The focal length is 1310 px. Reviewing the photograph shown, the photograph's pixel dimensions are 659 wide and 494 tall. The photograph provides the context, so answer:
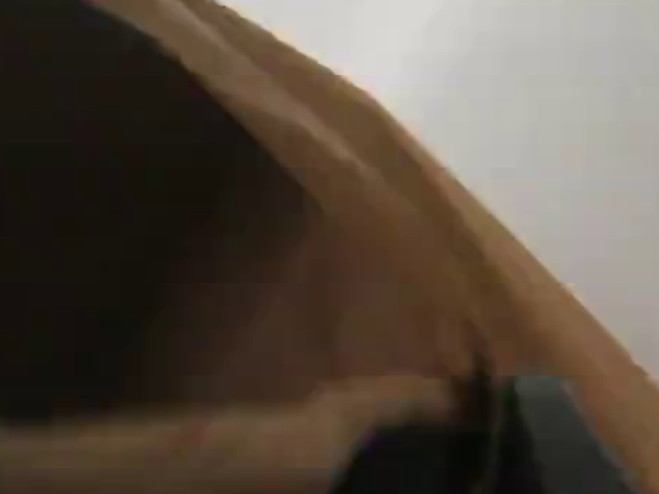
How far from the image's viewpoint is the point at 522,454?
0.324ft

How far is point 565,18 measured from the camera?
0.440 metres

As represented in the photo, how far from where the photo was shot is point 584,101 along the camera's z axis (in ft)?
1.405

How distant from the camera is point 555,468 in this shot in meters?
0.095

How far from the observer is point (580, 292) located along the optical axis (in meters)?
0.419

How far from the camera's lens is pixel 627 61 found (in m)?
0.416

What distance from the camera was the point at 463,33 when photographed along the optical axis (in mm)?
478

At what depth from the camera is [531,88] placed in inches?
17.62
